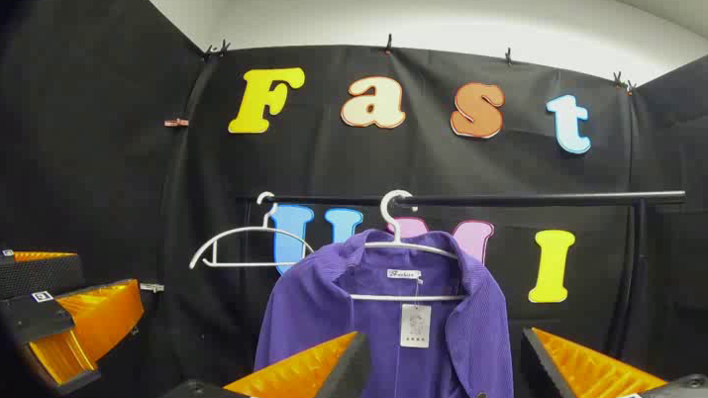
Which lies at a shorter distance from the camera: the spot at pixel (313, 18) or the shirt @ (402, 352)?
The shirt @ (402, 352).

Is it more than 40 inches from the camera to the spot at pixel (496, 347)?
No.

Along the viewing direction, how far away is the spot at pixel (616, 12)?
120.8 centimetres.

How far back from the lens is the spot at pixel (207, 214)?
108.0 centimetres.

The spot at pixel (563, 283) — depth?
89.3 centimetres.

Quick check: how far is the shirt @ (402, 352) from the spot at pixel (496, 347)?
16.0 centimetres.

